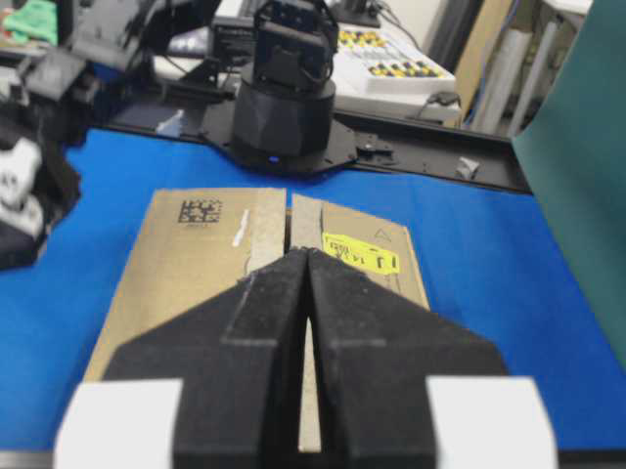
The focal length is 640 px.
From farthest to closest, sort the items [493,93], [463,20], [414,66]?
1. [493,93]
2. [463,20]
3. [414,66]

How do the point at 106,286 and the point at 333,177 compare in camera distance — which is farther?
the point at 333,177

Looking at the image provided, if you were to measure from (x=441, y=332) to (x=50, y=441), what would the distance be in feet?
1.28

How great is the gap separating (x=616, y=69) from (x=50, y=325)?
64.7cm

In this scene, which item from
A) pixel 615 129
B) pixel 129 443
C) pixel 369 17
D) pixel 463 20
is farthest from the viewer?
pixel 463 20

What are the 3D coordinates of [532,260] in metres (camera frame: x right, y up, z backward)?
(0.258, -0.021, -0.731)

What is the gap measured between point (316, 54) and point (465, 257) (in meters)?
0.28

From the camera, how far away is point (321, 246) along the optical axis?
1.512 ft

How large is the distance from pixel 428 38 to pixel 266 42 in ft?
6.08

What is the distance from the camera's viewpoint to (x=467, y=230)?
0.76 m

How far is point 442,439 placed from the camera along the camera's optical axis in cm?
7.9

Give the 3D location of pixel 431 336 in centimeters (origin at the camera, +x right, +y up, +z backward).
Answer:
(1.9, -1.5, -9.8)

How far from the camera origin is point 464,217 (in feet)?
2.57

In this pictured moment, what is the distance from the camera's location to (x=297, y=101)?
29.52 inches

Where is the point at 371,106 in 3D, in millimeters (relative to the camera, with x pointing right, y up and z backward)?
(116, 252, -1171)

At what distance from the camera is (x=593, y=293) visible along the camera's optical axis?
68.0 centimetres

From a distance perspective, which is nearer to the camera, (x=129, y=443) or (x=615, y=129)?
(x=129, y=443)

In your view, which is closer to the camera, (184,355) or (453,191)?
(184,355)

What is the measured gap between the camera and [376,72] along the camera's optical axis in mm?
1194

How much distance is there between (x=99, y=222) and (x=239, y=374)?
0.58 meters

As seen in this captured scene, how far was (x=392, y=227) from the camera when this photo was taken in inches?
20.77

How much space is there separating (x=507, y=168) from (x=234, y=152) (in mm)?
420

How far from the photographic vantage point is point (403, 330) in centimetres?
10.0
